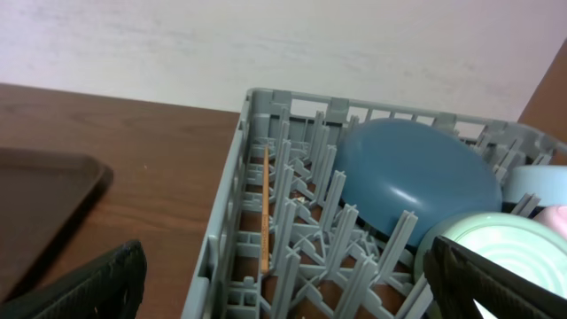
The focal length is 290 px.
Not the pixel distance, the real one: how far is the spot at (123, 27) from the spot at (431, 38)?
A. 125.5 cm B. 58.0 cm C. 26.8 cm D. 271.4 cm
B
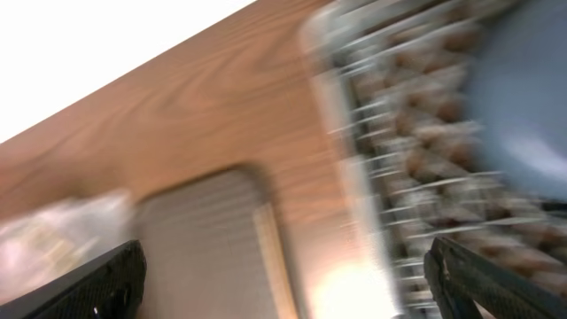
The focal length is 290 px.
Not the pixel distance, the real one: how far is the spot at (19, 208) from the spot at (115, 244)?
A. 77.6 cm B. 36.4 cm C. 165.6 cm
B
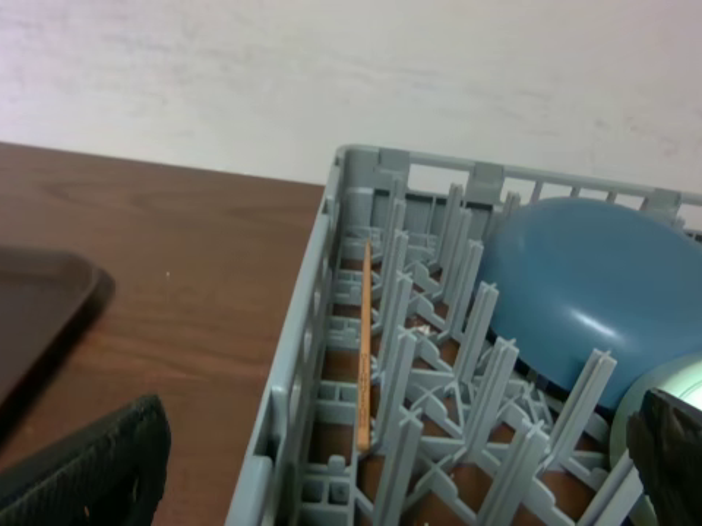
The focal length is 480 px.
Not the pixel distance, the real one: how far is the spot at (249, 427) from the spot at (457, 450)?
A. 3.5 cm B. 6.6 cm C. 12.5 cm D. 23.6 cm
C
